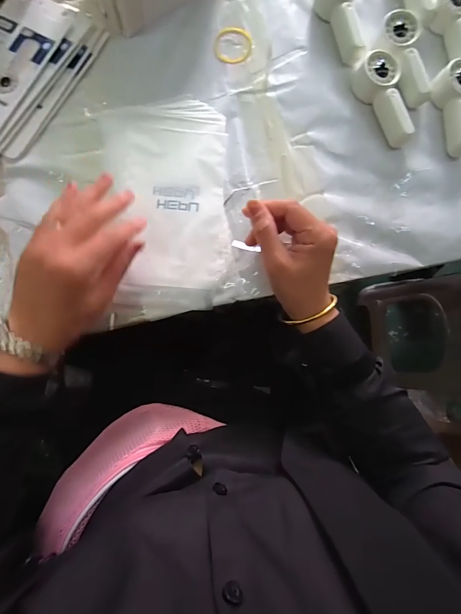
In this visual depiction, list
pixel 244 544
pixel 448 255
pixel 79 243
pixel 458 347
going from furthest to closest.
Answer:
pixel 458 347 > pixel 448 255 > pixel 79 243 > pixel 244 544

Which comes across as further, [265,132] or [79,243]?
[265,132]

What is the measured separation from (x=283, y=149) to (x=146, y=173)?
0.547ft

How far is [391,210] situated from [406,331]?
849mm

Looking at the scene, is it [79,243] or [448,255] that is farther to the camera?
[448,255]

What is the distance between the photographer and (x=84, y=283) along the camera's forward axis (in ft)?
0.955

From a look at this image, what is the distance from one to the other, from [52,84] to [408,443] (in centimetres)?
55.4

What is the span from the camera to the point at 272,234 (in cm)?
30.9

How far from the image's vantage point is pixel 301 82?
409 millimetres

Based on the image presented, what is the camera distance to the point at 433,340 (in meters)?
1.047

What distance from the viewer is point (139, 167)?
38.7 centimetres

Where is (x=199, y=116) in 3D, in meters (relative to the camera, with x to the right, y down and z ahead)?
(-0.037, -0.229, 0.397)

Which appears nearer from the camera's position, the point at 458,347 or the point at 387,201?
the point at 387,201

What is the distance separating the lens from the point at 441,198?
1.306 feet

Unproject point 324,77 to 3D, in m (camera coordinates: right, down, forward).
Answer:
(0.118, -0.288, 0.407)

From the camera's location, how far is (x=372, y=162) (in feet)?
1.335

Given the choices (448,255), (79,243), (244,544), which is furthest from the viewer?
(448,255)

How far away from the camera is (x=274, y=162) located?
1.309ft

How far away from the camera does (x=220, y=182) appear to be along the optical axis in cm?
38.9

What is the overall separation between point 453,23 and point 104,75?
44.1 centimetres

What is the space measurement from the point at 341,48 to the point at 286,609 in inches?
21.30

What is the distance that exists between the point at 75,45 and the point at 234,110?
198 millimetres

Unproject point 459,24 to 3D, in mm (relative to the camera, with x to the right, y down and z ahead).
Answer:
(288, -355, 399)
